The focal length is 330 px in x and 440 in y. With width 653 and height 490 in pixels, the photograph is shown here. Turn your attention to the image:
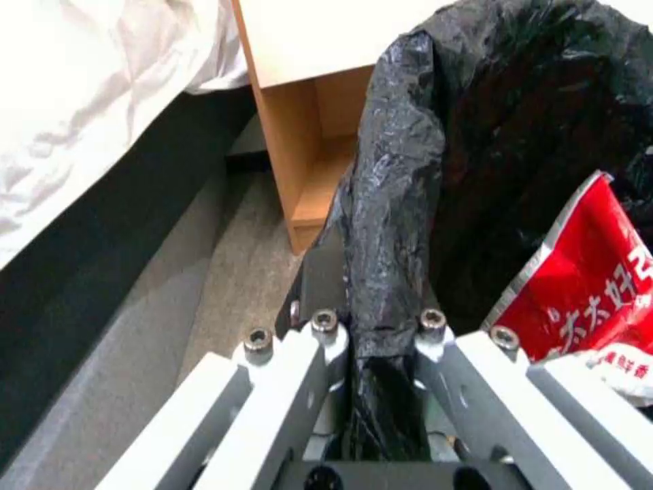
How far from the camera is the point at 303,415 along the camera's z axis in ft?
0.25

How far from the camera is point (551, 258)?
0.713ft

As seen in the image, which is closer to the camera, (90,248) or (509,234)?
(509,234)

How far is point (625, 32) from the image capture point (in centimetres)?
15.2

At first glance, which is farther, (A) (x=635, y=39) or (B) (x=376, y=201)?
(A) (x=635, y=39)

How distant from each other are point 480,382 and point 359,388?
0.097ft

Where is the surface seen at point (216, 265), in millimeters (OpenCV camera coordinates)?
(-255, 35, 770)

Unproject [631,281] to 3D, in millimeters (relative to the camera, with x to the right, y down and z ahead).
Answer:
(165, 15, 177)

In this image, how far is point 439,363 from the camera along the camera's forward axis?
8.5 cm

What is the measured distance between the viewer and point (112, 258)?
0.40m

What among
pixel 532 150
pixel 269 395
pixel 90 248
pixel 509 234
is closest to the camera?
pixel 269 395

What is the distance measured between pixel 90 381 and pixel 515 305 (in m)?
0.43

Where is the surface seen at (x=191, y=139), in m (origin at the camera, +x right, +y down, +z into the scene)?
(-0.218, -0.128, 0.533)

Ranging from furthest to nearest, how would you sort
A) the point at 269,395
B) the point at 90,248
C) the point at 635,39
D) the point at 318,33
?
the point at 318,33
the point at 90,248
the point at 635,39
the point at 269,395

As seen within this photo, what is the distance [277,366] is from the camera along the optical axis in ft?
0.26

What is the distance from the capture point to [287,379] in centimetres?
7.5

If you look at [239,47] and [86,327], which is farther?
[239,47]

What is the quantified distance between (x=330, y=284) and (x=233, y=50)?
1.810ft

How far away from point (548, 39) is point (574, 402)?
0.452ft

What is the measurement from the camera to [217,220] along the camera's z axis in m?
0.86

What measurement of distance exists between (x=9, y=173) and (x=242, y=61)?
0.41 meters

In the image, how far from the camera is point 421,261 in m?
0.10

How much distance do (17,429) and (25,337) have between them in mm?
64
